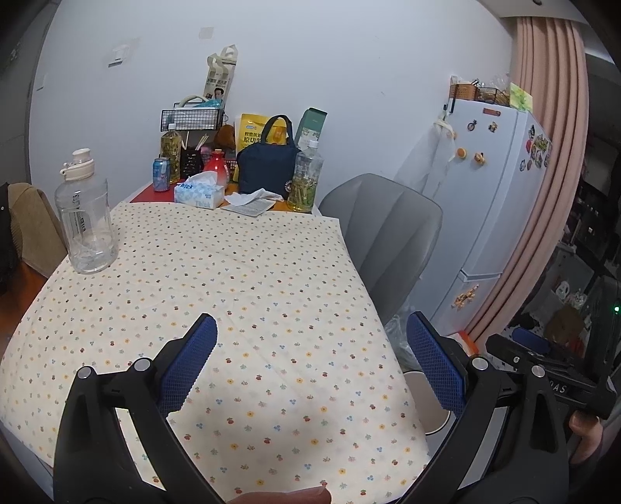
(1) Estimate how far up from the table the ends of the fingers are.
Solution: 19.3 centimetres
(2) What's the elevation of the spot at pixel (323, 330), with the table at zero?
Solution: 0.0 centimetres
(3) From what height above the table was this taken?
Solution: 28.7 centimetres
